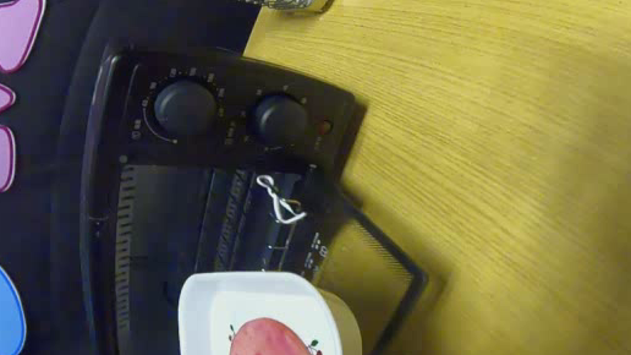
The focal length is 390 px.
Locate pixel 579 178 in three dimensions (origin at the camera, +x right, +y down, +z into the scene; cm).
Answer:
(13.4, -0.6, 17.1)

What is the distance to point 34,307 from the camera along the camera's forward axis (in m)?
0.60

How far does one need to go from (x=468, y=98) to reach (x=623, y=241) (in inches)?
5.42

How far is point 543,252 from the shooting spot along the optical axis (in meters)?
0.18

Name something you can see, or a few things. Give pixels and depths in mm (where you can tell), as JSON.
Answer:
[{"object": "wooden desk", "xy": [601, 169], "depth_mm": 161}, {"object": "white plate", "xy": [215, 353]}, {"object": "black toaster oven", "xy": [209, 169]}]

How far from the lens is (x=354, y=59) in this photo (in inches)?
12.98

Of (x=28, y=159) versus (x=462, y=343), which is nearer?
(x=462, y=343)

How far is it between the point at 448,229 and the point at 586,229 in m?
0.09

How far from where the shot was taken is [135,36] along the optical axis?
1.965 feet

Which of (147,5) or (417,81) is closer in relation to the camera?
(417,81)

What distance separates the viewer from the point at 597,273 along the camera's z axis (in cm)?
15.2

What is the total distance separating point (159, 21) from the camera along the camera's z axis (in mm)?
614

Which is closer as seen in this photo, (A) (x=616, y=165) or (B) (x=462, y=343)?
(A) (x=616, y=165)

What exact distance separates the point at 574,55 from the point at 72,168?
0.71m

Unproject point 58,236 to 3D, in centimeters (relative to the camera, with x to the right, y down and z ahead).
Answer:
(-48.5, 9.7, 61.4)

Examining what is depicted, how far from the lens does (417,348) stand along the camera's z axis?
0.753 feet

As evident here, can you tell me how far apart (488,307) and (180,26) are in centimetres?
68.9

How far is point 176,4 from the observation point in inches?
24.29
